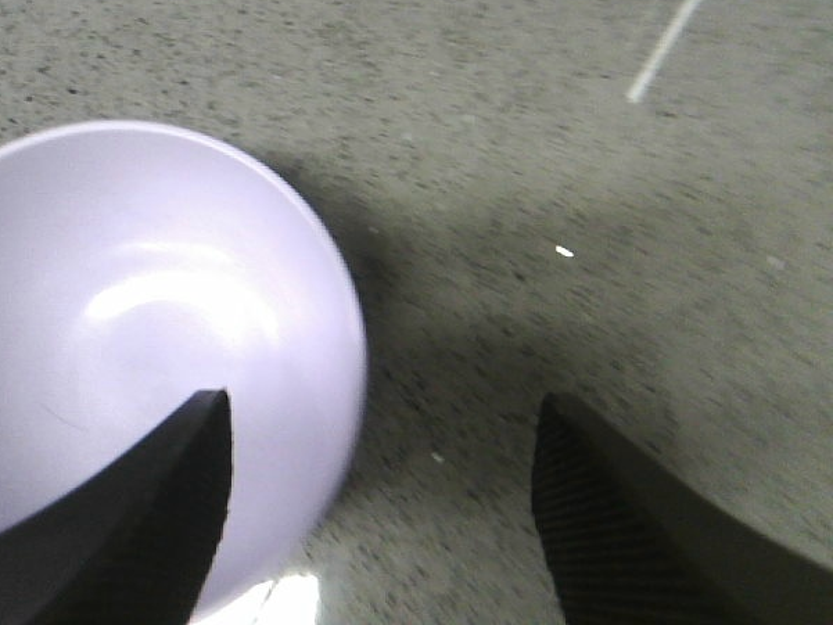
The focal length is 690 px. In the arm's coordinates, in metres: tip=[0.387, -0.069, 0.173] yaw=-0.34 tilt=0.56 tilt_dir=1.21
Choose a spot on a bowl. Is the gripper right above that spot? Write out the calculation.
Bowl: pixel (135, 268)
Going straight down, the gripper lands at: (377, 424)
Gap right in the image ≈ -0.081 m
Gap up in the image ≈ 0.050 m
Image right, in the arm's axes = (cos(yaw), sin(yaw)) = (cos(-0.34), sin(-0.34)) = (0.943, -0.333)
Image up, in the arm's axes = (-sin(yaw), cos(yaw)) = (0.333, 0.943)
Move = gap right × image right + gap up × image up = -0.081 × (0.943, -0.333) + 0.050 × (0.333, 0.943) = (-0.060, 0.074) m
Goal = tip + move = (0.387, -0.069) + (-0.060, 0.074) = (0.327, 0.005) m
Length of the move = √((-0.060)² + 0.074²) = 0.095 m
Lined up (within 0.02 m)? 0.095 ≥ 0.02, so no
